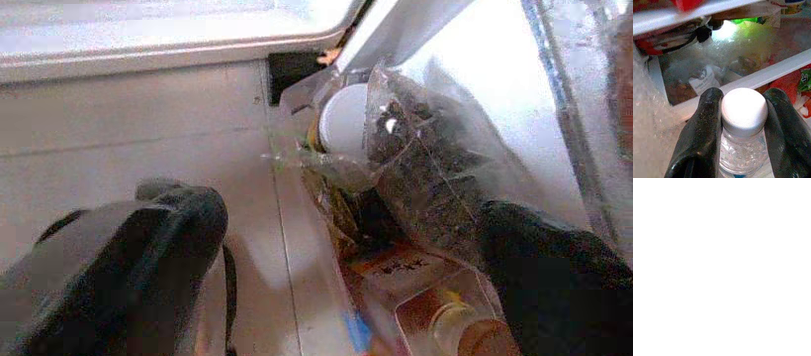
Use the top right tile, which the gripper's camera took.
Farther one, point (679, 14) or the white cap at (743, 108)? point (679, 14)
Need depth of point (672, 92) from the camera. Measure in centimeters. 34.1
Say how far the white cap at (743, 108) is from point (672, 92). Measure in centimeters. 28.5
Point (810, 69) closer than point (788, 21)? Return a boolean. True
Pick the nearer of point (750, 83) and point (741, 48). point (750, 83)
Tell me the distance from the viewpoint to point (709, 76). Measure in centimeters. 37.1
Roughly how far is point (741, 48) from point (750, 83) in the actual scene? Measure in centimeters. 18.8
